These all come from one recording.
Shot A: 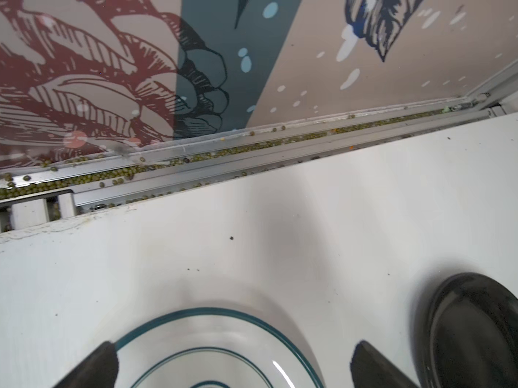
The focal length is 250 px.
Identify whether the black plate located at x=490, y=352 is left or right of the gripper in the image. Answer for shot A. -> right
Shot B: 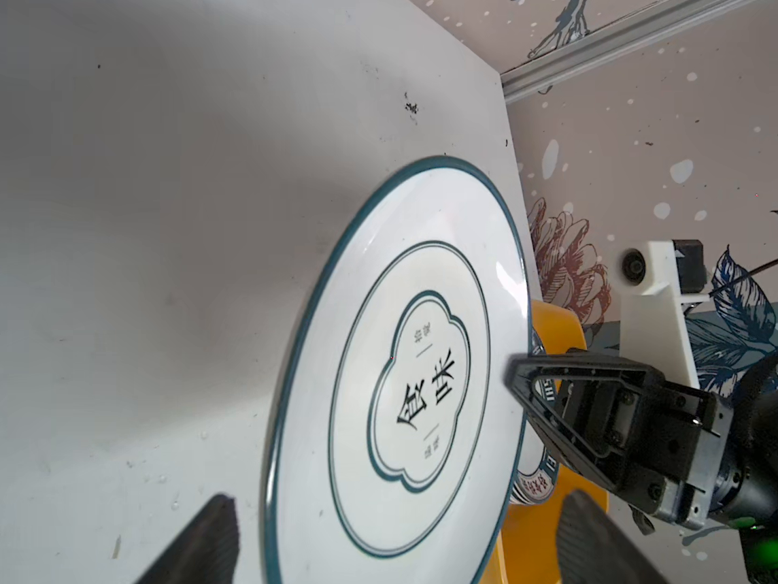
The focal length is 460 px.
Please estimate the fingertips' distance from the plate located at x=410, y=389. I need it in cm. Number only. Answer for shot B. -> 8.5
